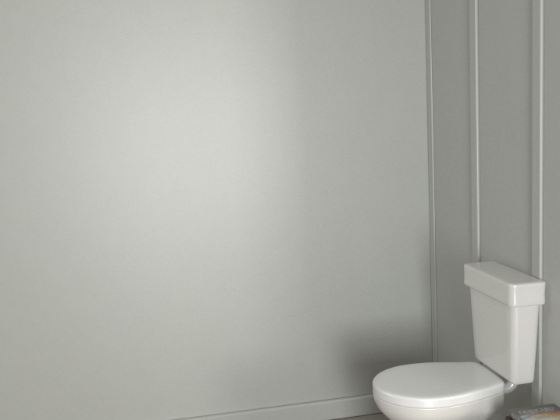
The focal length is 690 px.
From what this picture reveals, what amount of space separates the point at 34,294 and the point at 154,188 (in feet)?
2.08

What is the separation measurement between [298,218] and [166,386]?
0.89 metres

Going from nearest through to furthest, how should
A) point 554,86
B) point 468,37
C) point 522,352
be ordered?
1. point 554,86
2. point 522,352
3. point 468,37

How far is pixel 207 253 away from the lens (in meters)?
2.83

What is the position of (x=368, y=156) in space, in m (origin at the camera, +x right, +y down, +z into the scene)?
(0.37, -0.23, 2.92)

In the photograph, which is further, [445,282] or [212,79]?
[445,282]

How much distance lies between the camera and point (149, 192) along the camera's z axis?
9.03ft

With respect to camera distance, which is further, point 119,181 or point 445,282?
point 445,282

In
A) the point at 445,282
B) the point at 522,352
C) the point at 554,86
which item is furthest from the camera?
the point at 445,282

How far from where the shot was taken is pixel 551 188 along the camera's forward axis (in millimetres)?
2137

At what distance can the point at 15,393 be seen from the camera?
274 cm

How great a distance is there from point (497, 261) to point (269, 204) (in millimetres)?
922

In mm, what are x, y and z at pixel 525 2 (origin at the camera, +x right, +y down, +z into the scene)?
(767, -649, 2195)

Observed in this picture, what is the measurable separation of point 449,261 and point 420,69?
2.67 feet

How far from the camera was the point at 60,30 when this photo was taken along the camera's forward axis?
8.53 ft

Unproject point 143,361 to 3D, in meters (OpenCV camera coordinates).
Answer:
(-0.57, 0.63, 2.83)

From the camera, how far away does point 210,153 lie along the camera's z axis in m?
2.78

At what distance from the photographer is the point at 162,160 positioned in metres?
2.74

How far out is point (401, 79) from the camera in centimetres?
291

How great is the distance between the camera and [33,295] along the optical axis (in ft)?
8.88

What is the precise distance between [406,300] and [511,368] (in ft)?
2.74

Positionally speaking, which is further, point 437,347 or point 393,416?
point 437,347

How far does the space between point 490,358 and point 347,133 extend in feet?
3.51
